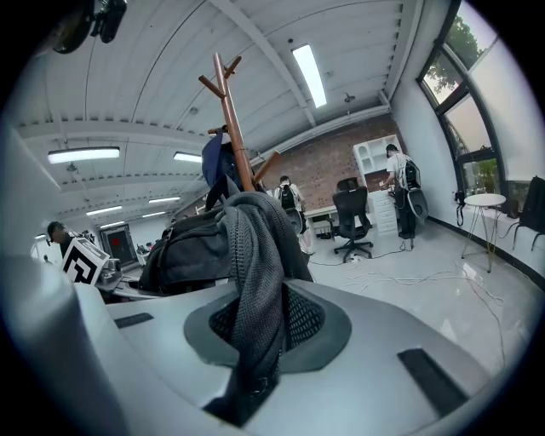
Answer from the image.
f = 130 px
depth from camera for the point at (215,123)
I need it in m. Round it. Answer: 1.95 meters, roughly.
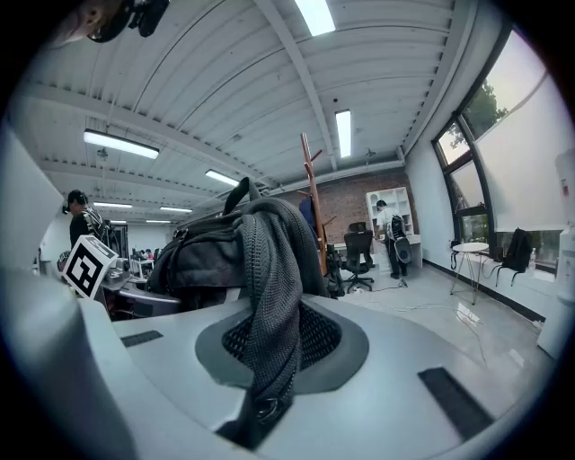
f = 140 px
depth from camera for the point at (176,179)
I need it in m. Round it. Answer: 2.80 meters, roughly.
